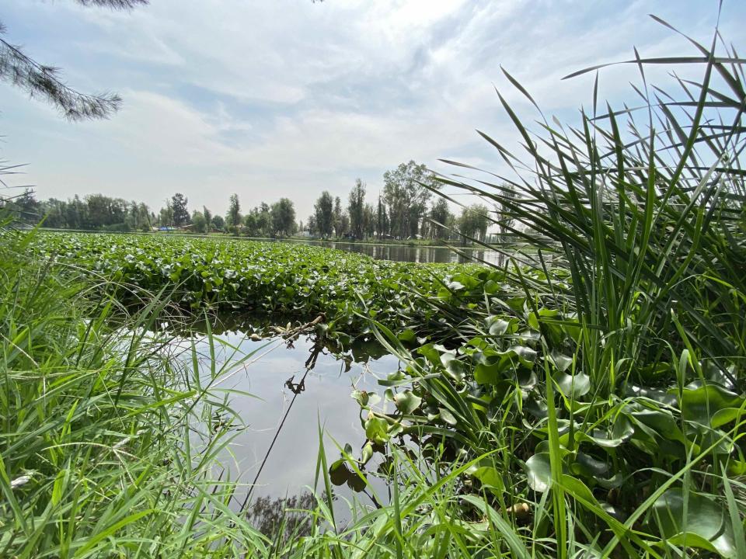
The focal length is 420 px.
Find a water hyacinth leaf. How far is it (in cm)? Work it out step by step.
Position in the image: (607, 437)
Edge pixels: (575, 440), (634, 429)
Size in pixels = √((634 - 575)² + (440 - 429)²) = 60 px
Real size ≈ 11.0 cm
Depth = focal length × real size / size in pixels = 420 × 11.0 / 60 = 77.0 cm
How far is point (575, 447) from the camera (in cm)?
78.4
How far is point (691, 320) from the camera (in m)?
0.96
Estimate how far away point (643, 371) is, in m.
0.90
